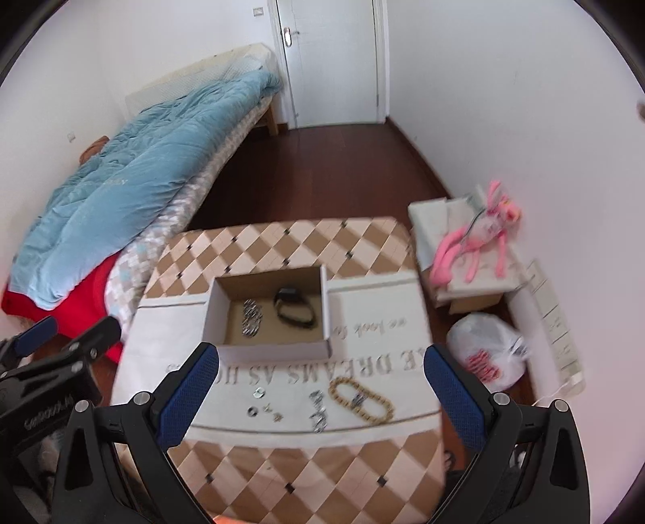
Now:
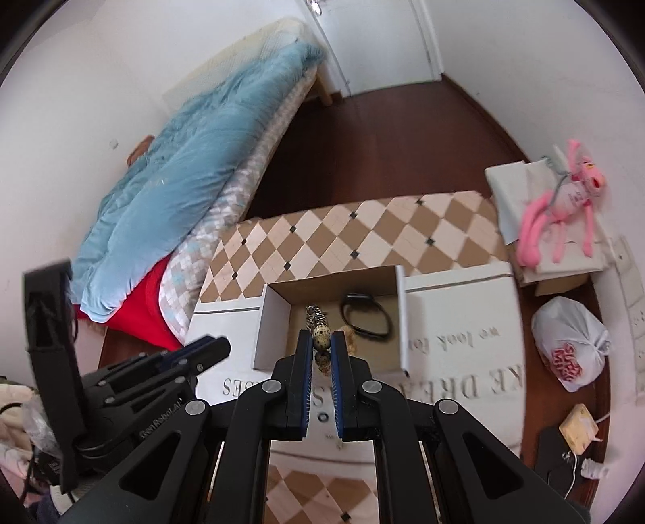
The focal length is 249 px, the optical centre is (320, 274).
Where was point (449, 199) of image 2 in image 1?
[369, 222]
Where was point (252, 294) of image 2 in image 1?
[196, 291]
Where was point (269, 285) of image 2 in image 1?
[216, 279]
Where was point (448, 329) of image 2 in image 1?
[363, 320]
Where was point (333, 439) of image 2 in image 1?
[270, 412]
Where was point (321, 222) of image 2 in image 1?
[259, 235]
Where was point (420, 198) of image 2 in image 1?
[344, 221]
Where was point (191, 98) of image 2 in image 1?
[150, 107]
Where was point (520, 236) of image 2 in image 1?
[434, 260]
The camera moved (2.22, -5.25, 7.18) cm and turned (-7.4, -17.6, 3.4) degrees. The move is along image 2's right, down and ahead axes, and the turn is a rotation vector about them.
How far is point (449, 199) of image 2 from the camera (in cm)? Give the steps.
Match in image 1: (369, 222)
Lens distortion: too large to triangulate
Depth ≈ 37.0 cm
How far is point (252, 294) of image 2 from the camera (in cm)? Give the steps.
Match in image 1: (196, 291)
Lens distortion: too large to triangulate
Depth ≈ 43.2 cm
